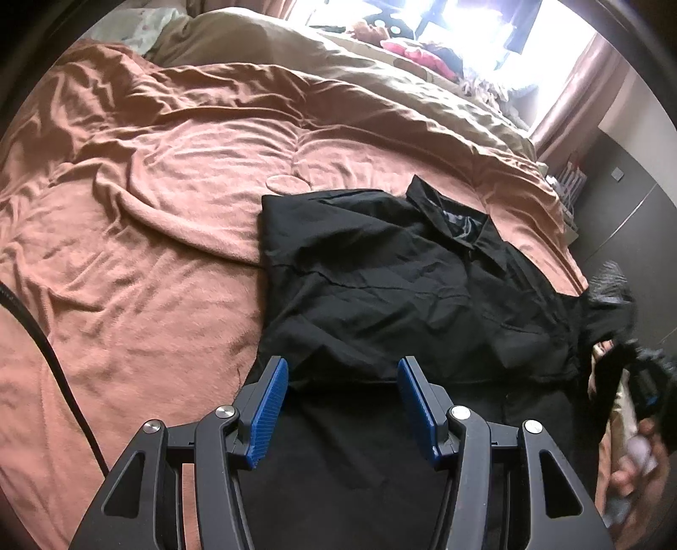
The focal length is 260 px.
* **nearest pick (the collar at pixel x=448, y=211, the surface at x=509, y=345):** The surface at x=509, y=345.
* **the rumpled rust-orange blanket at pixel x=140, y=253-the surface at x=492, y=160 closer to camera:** The rumpled rust-orange blanket at pixel x=140, y=253.
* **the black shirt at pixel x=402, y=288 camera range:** 0.225 m.
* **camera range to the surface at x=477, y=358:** 0.204 m.
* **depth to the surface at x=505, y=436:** 0.062 m.
